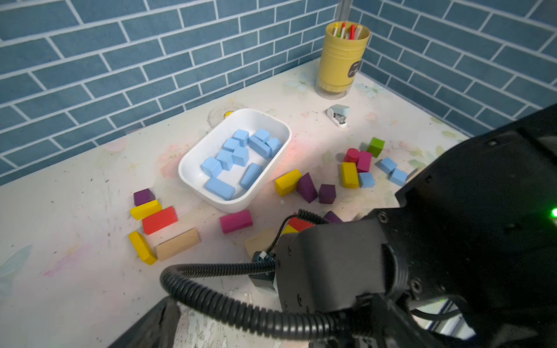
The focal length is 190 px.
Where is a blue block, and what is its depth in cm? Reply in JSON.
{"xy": [252, 172], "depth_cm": 43.9}
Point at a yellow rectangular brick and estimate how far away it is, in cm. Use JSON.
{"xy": [151, 207], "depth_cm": 38.4}
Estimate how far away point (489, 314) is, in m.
0.09
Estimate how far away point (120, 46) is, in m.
0.42
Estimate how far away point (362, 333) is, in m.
0.09
